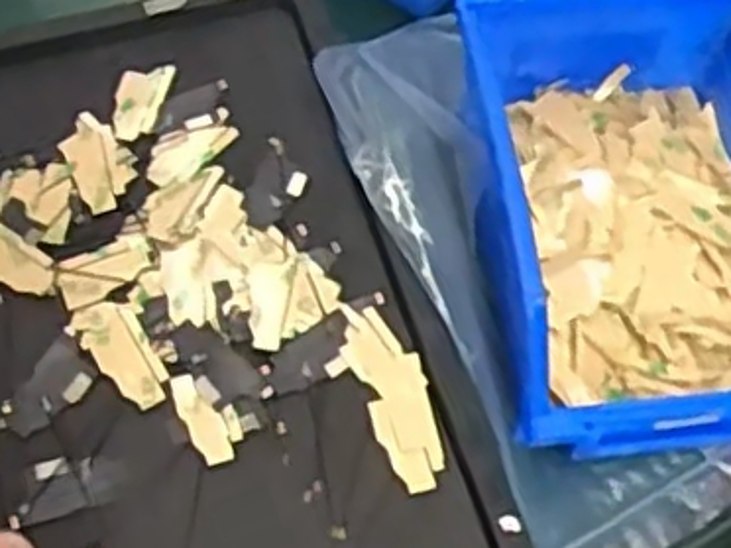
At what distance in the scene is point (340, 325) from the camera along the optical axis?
38.6cm

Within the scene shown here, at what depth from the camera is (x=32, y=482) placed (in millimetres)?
359

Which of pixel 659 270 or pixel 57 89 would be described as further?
pixel 57 89

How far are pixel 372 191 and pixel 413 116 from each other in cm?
4.4

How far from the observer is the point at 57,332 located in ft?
1.237

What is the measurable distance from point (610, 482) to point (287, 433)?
0.104 m

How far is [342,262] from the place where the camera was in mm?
396

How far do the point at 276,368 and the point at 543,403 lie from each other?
0.086 m

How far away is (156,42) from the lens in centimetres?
43.8

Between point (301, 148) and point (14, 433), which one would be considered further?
point (301, 148)

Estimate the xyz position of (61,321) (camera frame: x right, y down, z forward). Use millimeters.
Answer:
(-101, 16, 382)

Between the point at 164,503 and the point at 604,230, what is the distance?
0.545 ft

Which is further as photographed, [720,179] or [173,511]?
[720,179]

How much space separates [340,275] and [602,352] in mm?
88

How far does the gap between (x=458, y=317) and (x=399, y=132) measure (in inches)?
3.05

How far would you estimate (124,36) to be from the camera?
43.8 centimetres

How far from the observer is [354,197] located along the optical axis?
15.94 inches

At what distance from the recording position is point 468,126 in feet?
1.400

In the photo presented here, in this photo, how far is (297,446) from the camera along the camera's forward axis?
36.9cm

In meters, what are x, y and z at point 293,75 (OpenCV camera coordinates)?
(-0.027, -0.075, 0.431)

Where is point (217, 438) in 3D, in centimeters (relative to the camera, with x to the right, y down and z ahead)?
(-4.7, 5.1, 36.6)
